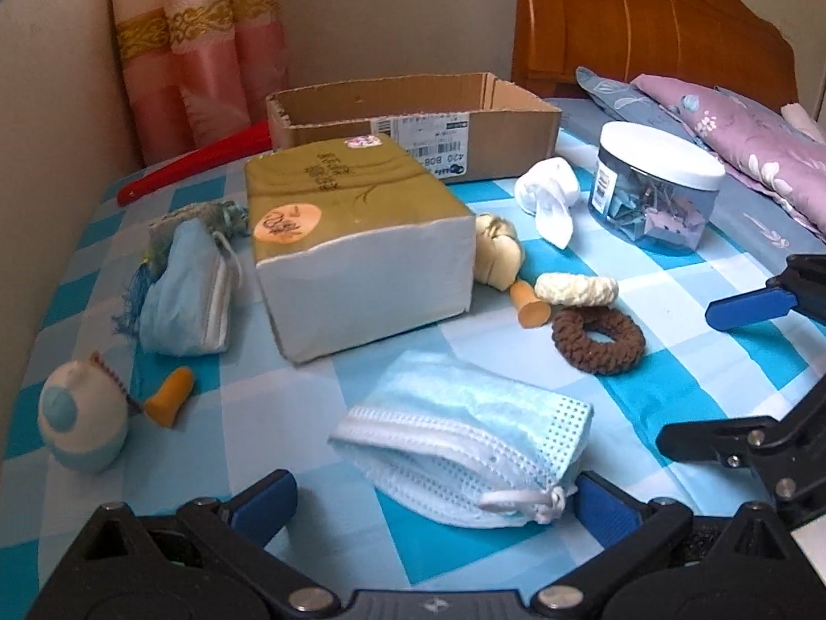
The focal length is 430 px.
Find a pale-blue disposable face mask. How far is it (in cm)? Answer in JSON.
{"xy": [463, 444], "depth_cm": 12.4}
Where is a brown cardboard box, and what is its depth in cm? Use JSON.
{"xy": [511, 131], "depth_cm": 29.5}
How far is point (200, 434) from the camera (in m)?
0.17
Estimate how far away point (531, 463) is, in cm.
12.2
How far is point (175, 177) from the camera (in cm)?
34.7
